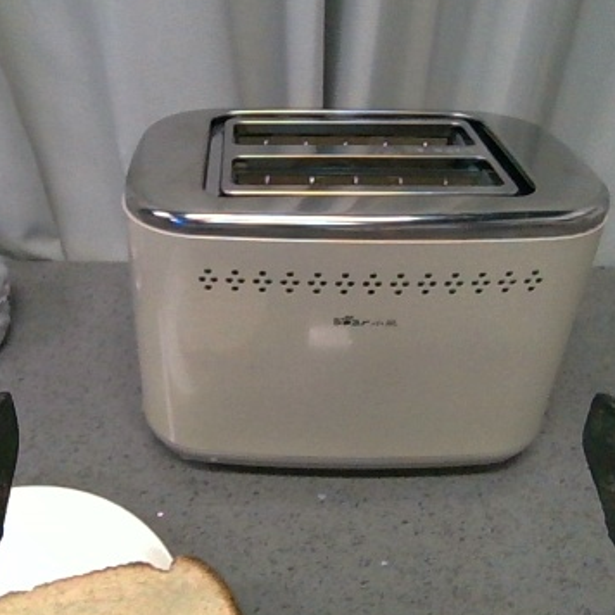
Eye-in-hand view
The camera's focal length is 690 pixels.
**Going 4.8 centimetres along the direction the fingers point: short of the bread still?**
yes

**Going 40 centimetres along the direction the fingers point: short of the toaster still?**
no

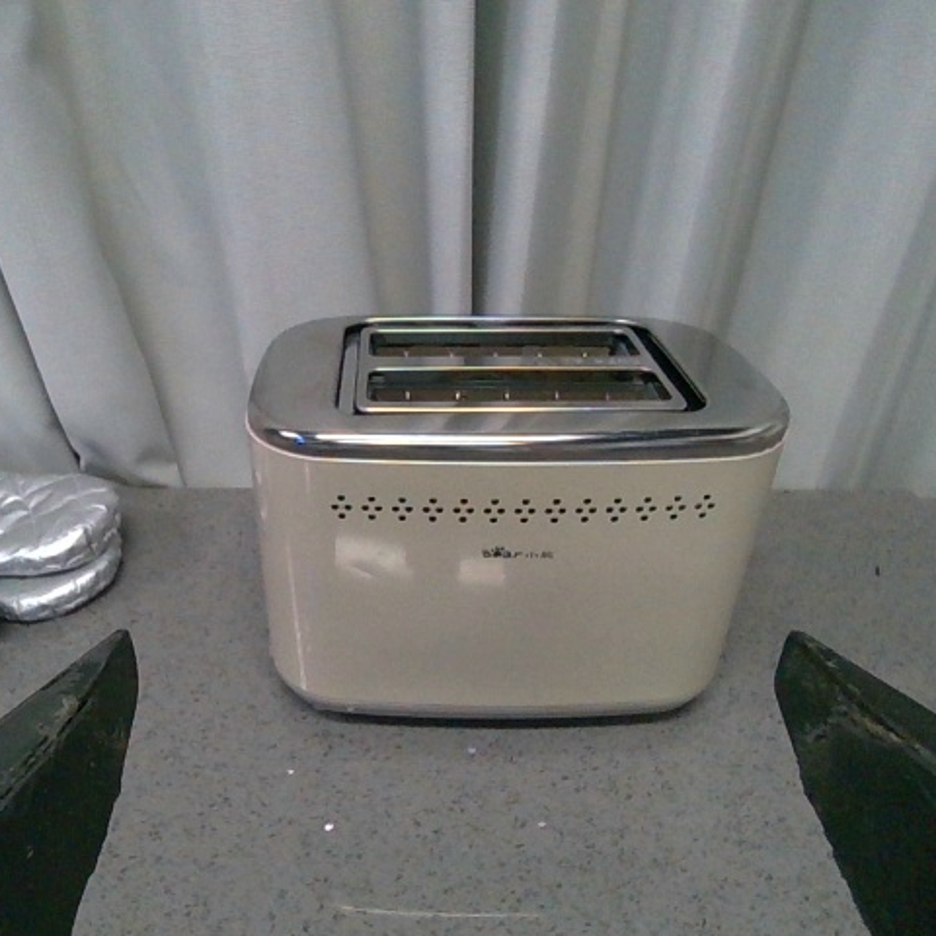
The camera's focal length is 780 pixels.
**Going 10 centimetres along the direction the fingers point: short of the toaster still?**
yes

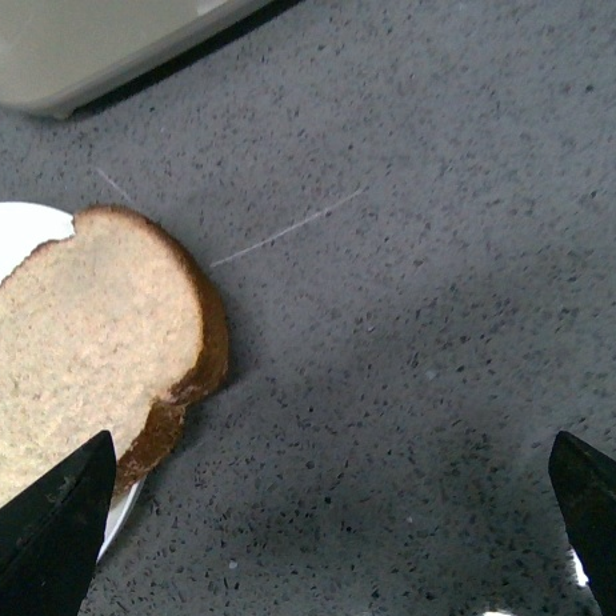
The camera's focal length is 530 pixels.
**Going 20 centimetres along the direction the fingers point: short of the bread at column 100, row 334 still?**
no

